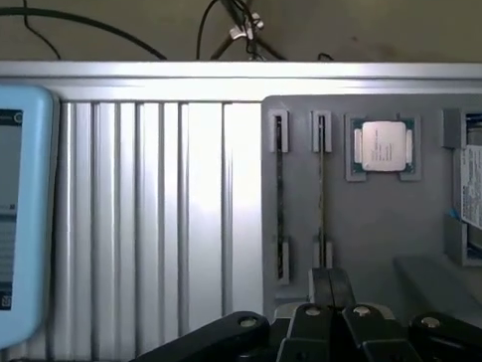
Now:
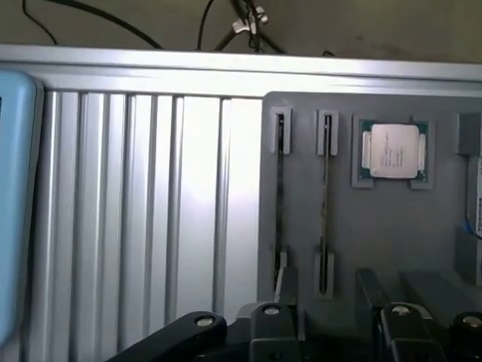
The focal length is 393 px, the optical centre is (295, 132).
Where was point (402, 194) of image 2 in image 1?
[393, 185]
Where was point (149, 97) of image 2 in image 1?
[156, 105]
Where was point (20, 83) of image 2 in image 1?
[39, 96]
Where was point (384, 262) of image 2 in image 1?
[378, 248]
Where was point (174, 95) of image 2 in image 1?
[179, 102]
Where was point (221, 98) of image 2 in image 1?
[222, 103]
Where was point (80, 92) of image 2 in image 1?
[93, 103]
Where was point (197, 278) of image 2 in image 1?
[206, 271]
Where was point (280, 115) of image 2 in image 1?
[278, 117]
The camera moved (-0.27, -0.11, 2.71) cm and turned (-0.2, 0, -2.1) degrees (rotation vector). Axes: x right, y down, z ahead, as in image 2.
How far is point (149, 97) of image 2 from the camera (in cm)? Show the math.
Same point in image 1: (156, 105)
Lens distortion: small
Without the rotation = (156, 105) rotated by (0.2, 0, 2.1) degrees = (157, 99)
Parallax in x = 157 − 149 = 8 px, too small to triangulate
Estimated depth ≈ 32.5 cm
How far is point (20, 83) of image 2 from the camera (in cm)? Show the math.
Same point in image 1: (39, 96)
Lens distortion: small
Without the rotation = (39, 96) rotated by (0.2, 0, 2.1) degrees = (40, 85)
Parallax in x = 40 − 20 = 20 px
Pixels from centre = 40 − 295 = -255 px
Depth = (focal length × move right − pixels from centre × move ahead) / parallax = (393 × (-0.27) − (-255) × 2.71) / 20 = (-106.11 − (-691.05)) / 20 = 584.94 / 20 = 29.2 cm
